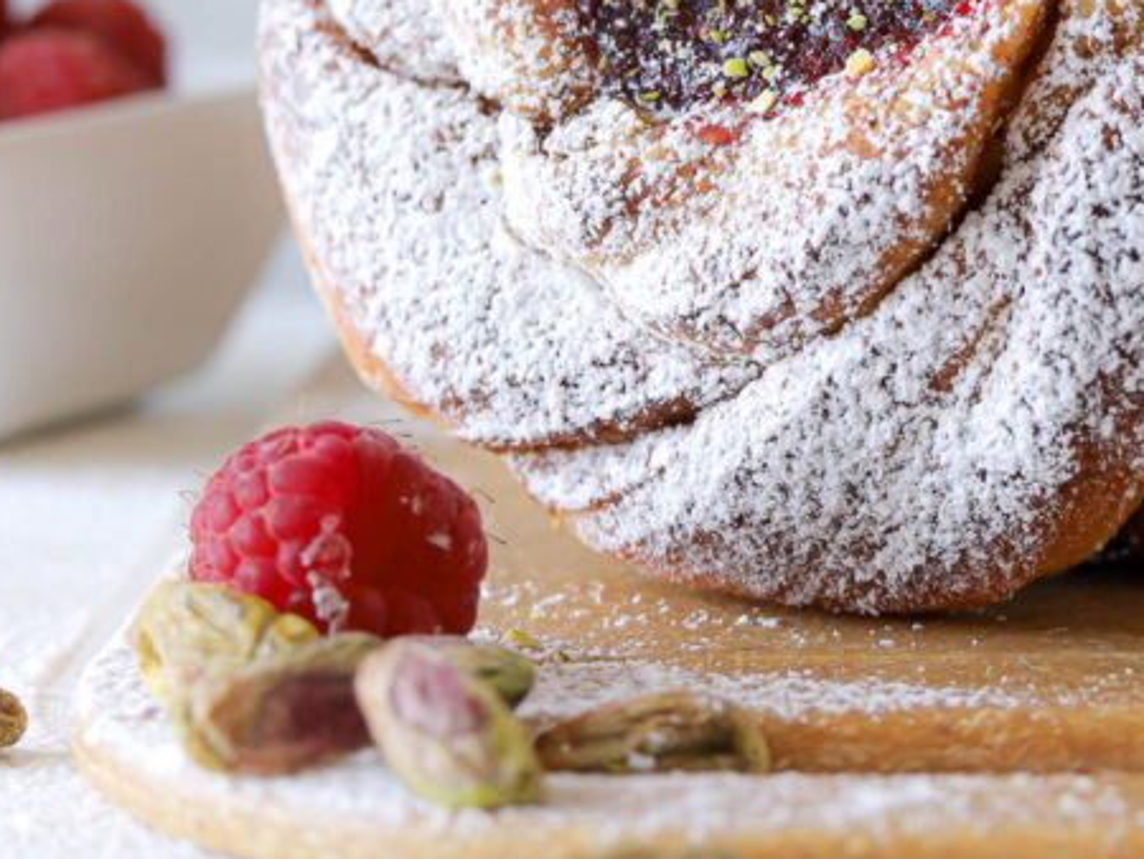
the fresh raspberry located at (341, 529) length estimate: 0.9 inches
